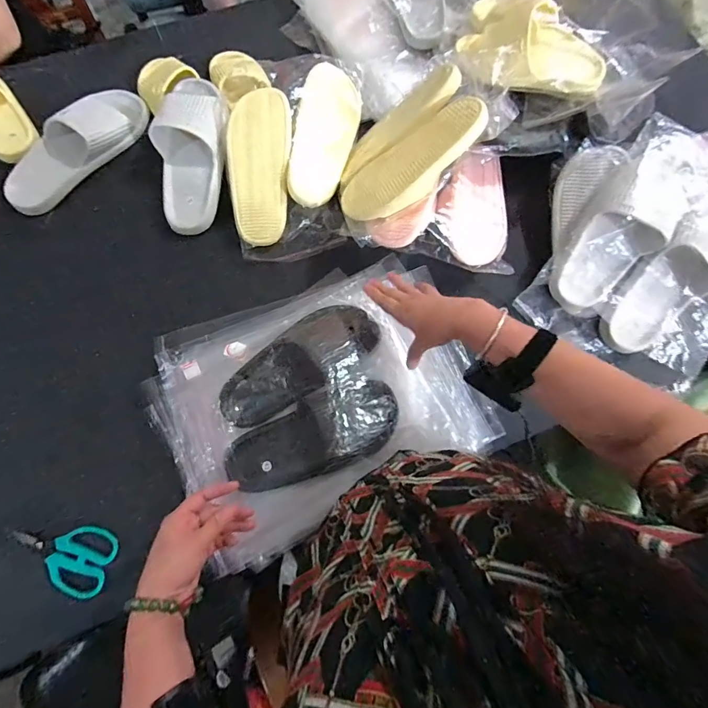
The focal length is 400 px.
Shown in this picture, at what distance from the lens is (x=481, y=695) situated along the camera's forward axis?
20.7 centimetres

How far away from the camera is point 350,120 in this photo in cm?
67.5

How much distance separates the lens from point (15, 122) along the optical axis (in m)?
0.66

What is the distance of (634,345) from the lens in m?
0.62

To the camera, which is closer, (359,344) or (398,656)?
(398,656)

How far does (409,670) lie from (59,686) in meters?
1.06

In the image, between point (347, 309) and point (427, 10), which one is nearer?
point (347, 309)

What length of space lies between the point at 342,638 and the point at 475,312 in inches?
13.49

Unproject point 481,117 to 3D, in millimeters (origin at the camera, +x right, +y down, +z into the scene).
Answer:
(177, -333, 525)

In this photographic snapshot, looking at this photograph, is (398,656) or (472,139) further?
(472,139)

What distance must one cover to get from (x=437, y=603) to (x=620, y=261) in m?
0.58

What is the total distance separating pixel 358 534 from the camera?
1.200 feet

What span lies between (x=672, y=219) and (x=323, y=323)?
53.3cm

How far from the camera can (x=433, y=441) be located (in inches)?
23.50

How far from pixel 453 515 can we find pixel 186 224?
2.013 feet

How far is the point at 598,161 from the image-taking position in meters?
0.63

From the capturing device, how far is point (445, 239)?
0.60 metres

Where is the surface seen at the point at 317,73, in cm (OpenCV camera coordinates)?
(-6.4, -49.1, 64.1)

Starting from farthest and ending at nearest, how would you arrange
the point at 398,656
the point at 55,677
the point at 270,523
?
the point at 55,677, the point at 270,523, the point at 398,656

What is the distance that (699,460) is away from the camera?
0.29 meters

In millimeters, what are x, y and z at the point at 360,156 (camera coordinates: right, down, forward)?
(9, -334, 633)

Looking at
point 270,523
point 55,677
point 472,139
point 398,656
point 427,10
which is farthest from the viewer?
point 55,677

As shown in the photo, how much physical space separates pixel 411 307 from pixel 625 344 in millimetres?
365
